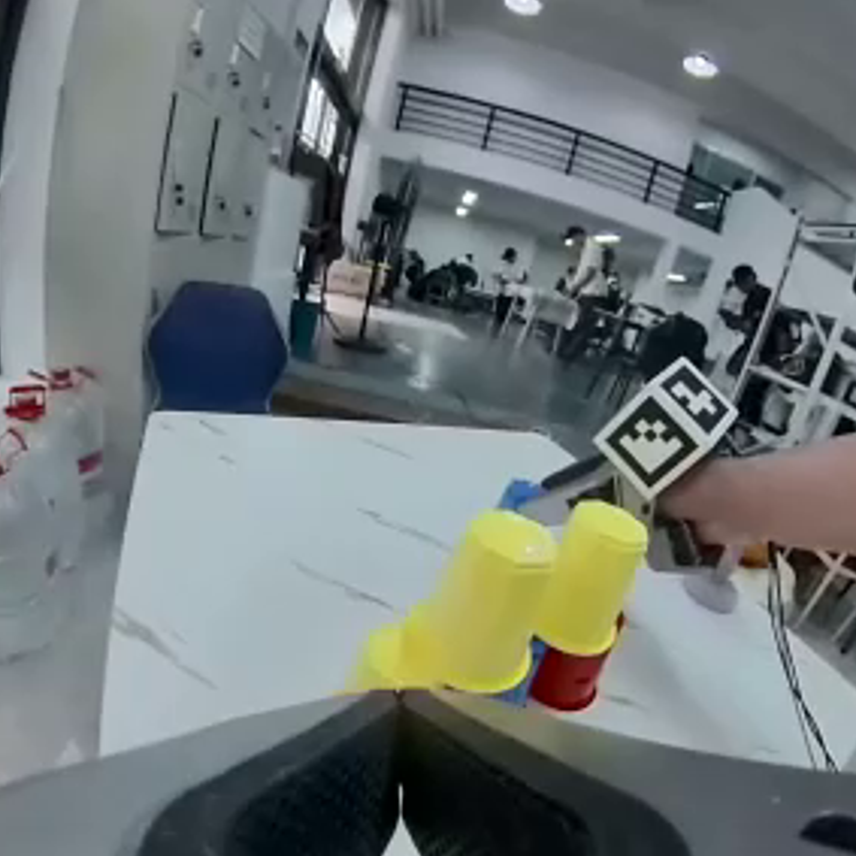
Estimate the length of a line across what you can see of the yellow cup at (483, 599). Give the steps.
Real size ≈ 4.9 cm
Opposite edges: (440, 589), (537, 613)
Size in pixels = √((537 - 440)² + (613 - 589)²) = 100 px
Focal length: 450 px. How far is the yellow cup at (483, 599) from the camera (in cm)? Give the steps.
Distance = focal length · real size / size in pixels = 450 · 4.9 / 100 = 22.1 cm
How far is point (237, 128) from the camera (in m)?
1.45
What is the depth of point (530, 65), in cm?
401.0
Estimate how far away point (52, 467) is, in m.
1.03
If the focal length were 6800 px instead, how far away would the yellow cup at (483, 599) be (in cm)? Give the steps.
Distance = focal length · real size / size in pixels = 6800 · 4.9 / 100 = 333.2 cm
